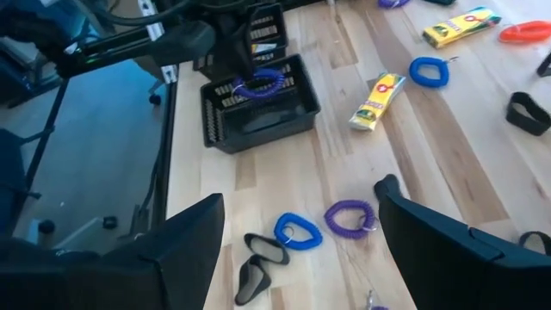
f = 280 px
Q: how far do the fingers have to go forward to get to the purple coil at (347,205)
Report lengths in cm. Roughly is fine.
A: 19 centimetres more.
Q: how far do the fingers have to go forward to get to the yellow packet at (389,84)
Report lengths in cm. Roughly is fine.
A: 29 centimetres more.
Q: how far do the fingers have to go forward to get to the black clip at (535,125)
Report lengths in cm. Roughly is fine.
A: 21 centimetres more.
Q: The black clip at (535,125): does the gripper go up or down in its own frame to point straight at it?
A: Shift down.
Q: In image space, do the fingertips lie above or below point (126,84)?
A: In the picture, the fingertips are below point (126,84).
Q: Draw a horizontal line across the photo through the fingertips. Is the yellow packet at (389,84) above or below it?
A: The yellow packet at (389,84) appears above the fingertips in the photo.
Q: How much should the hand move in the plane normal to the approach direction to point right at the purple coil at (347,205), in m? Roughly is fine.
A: Go 0.07 metres right and 0.12 metres down.
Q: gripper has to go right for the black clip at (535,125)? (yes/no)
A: Yes.
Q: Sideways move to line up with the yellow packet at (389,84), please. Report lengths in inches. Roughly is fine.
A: Approximately 5 inches right.
